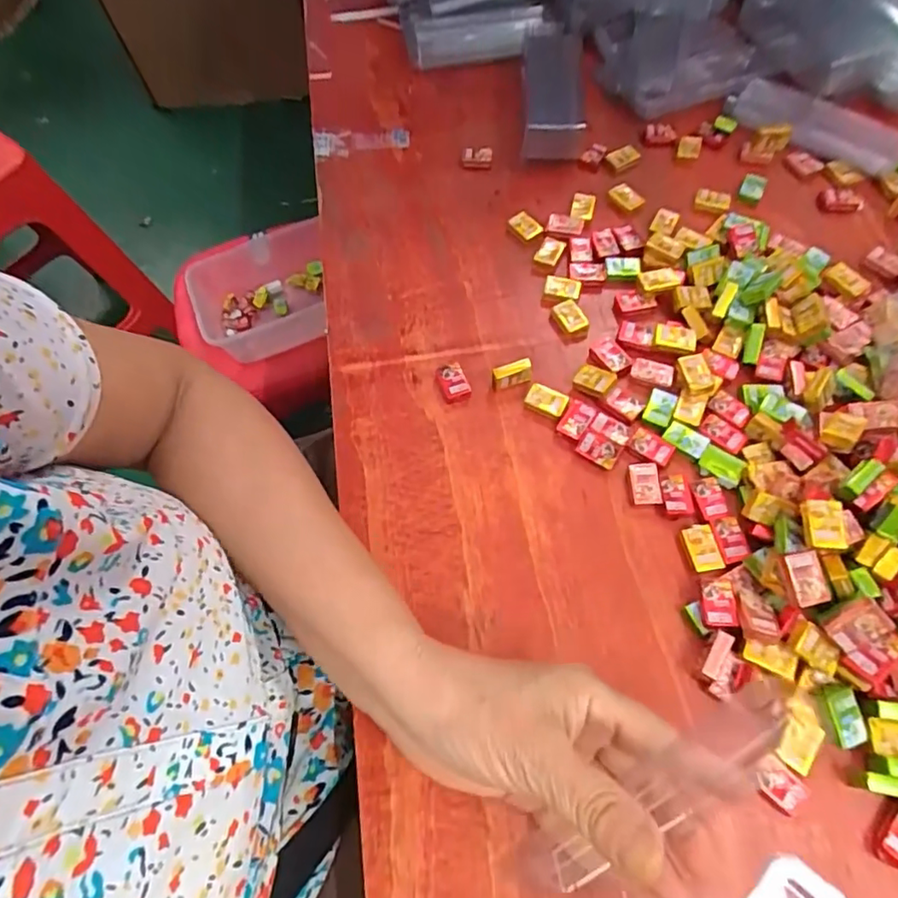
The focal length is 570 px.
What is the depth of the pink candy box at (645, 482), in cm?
33.8
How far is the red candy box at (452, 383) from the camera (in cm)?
37.8
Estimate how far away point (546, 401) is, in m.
0.36
